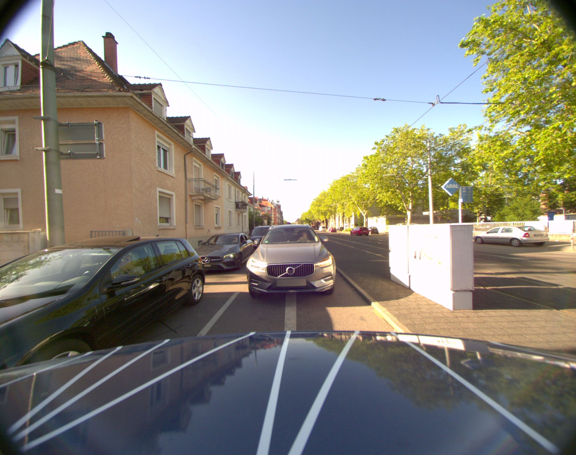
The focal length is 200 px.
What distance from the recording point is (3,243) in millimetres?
5778

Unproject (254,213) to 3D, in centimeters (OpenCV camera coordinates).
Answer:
(-666, -303, 3878)

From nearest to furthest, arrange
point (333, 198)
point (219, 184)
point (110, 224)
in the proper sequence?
point (110, 224)
point (219, 184)
point (333, 198)

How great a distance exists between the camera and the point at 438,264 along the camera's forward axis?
11.3 ft

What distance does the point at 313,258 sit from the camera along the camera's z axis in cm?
429

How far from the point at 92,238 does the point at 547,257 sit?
68.6 ft

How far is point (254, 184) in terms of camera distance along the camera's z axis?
3868cm

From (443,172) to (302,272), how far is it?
108 feet

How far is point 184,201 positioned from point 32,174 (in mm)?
6529

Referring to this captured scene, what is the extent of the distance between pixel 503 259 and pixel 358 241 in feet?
38.4

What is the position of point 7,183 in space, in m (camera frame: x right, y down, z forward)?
(-12.85, -2.12, 9.21)

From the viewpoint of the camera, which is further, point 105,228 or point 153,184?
point 153,184

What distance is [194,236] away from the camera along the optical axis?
49.7 feet

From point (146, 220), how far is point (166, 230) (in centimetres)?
158

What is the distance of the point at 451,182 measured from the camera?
23.6 m

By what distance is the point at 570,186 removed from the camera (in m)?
38.3

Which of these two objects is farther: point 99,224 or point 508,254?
point 508,254

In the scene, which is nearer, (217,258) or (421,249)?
(421,249)

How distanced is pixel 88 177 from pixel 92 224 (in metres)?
2.14

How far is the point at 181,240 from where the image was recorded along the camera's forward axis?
13.4 metres

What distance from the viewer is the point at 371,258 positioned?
377 inches

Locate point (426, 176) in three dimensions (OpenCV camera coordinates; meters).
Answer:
(20.67, -8.06, 30.48)

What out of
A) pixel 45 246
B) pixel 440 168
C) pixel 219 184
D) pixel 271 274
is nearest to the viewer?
pixel 271 274
